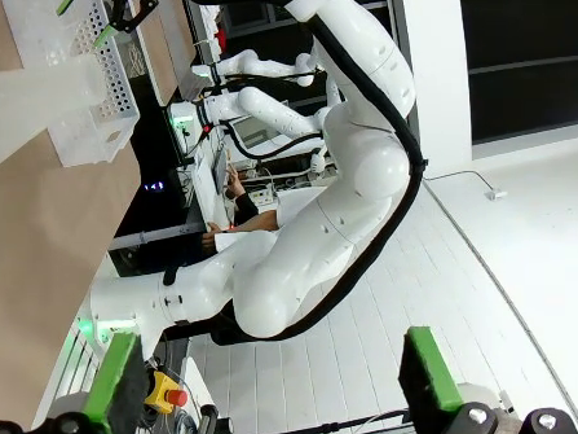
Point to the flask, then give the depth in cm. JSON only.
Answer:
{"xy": [5, 118], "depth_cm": 35.6}

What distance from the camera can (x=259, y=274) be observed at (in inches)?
31.56

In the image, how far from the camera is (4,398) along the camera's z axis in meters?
0.368

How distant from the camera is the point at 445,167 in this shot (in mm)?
5262

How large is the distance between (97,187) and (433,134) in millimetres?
4828

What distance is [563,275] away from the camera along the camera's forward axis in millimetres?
3333

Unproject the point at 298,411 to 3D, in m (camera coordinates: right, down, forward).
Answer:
(0.065, 1.270, 2.890)

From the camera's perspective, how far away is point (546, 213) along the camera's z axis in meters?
4.045

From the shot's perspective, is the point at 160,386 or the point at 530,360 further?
the point at 530,360

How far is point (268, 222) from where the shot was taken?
2046mm

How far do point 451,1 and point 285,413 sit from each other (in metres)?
4.160

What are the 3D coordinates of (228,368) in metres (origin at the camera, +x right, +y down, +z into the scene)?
(-0.443, 1.119, 3.318)

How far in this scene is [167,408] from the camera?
0.972 metres

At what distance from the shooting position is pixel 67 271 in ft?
1.850

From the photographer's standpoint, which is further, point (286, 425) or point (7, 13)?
point (286, 425)

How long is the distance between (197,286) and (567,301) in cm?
324.7

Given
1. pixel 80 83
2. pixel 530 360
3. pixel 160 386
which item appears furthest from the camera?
pixel 530 360

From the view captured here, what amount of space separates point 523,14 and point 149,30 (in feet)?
14.751
